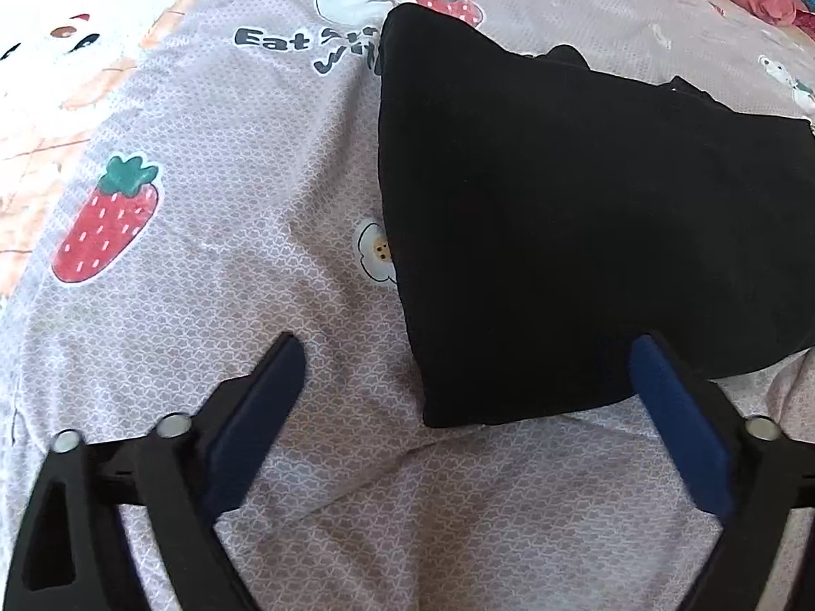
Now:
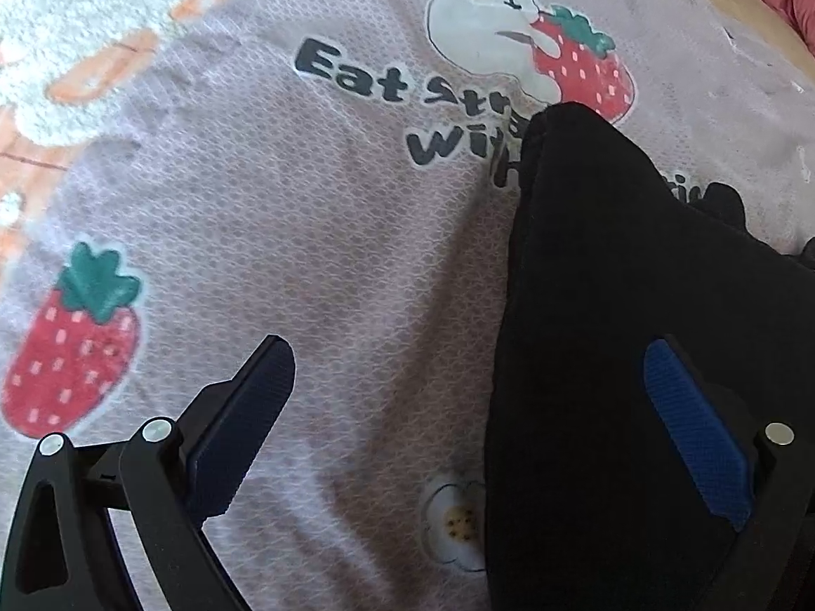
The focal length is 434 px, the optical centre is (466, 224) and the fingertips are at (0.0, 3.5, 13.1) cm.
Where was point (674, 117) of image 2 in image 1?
[518, 21]
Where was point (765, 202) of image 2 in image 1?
[618, 63]
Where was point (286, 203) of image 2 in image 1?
[244, 108]
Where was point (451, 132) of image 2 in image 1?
[339, 49]
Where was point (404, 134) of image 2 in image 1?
[312, 62]
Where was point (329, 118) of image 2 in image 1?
[263, 64]
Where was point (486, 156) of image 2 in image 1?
[362, 53]
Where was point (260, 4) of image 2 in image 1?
[202, 22]
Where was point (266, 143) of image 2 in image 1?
[226, 83]
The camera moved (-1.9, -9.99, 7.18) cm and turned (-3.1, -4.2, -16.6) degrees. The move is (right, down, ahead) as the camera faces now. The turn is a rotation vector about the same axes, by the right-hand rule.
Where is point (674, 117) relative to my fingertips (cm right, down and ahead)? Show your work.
Same point in image 1: (518, 21)
Lens distortion: too large to triangulate
Depth by eye ≈ 26.8 cm
Right of the camera ≈ 14.4 cm
Down from the camera ≈ -7.3 cm
Offset = (right, down, depth) - fingertips = (14.4, -7.3, 26.8) - (0.0, 3.5, 13.1) = (14.4, -10.8, 13.7) cm
Would closing now pinch that exact spot? no
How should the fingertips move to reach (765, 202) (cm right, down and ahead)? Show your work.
Same point in image 1: (618, 63)
Lens distortion: too large to triangulate
Depth by eye ≈ 26.2 cm
Right of the camera ≈ 21.9 cm
Down from the camera ≈ -1.6 cm
Offset = (right, down, depth) - fingertips = (21.9, -1.6, 26.2) - (0.0, 3.5, 13.1) = (21.9, -5.1, 13.1) cm
Would closing now pinch that exact spot? no
